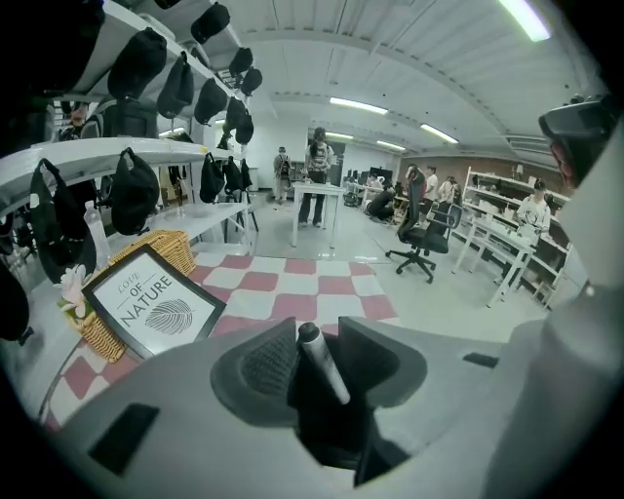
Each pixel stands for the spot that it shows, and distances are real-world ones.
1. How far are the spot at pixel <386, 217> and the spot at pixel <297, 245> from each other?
2.55 m
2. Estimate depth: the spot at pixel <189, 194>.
1.16 m
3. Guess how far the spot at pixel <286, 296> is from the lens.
0.29 m
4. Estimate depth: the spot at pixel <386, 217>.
3.32 m
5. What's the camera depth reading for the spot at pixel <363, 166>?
4.64 m
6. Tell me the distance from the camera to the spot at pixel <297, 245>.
1.86 m
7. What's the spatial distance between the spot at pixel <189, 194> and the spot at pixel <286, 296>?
1.59 m
